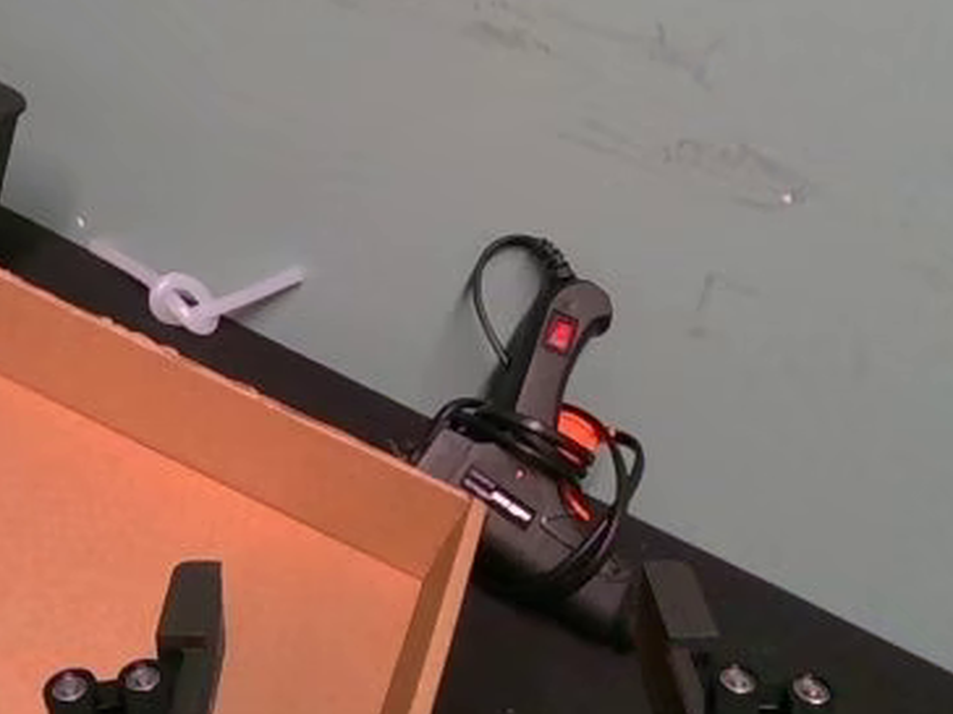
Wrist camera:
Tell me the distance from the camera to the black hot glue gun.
14.1 inches
